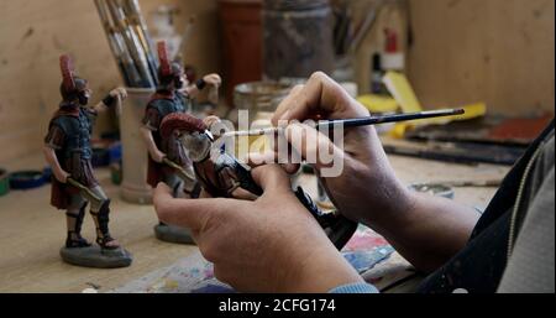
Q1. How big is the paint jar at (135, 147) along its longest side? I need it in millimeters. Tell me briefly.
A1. Around 107 mm long.

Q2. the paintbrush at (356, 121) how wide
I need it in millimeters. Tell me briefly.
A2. roughly 6 mm

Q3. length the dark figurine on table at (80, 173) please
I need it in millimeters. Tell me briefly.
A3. Around 167 mm long.

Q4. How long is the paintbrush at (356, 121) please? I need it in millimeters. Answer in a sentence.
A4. That's around 177 mm.

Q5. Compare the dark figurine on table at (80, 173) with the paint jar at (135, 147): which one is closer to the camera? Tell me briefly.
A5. the dark figurine on table

